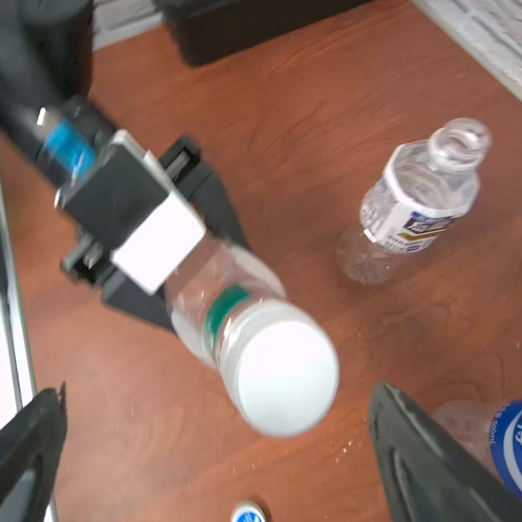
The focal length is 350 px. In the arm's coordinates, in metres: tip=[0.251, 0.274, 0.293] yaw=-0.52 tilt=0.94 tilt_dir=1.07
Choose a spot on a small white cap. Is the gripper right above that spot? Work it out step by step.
Small white cap: at (278, 357)
Where the gripper would land: (228, 405)
Gap right in the image ≈ 0.018 m
Gap up in the image ≈ 0.014 m
Image right, in the arm's axes = (cos(yaw), sin(yaw)) = (cos(-0.52), sin(-0.52)) = (0.868, -0.497)
Image up, in the arm's axes = (-sin(yaw), cos(yaw)) = (0.497, 0.868)
Move = gap right × image right + gap up × image up = 0.018 × (0.868, -0.497) + 0.014 × (0.497, 0.868) = (0.023, 0.003) m
Target = tip + move = (0.251, 0.274) + (0.023, 0.003) = (0.274, 0.277) m
Distance to move = √(0.023² + 0.003²) = 0.023 m
Lined up (within 0.02 m)? 0.023 ≥ 0.02, so no
